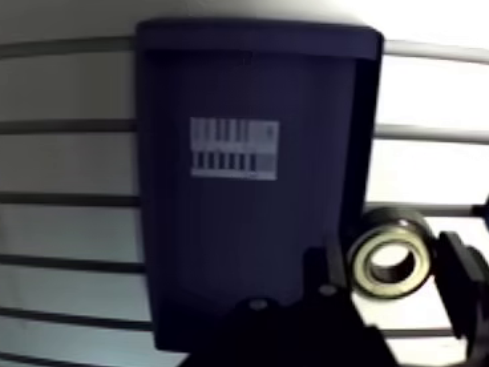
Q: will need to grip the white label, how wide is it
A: 35 mm
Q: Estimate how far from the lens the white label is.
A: 291 mm
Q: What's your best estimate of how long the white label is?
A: 50 mm
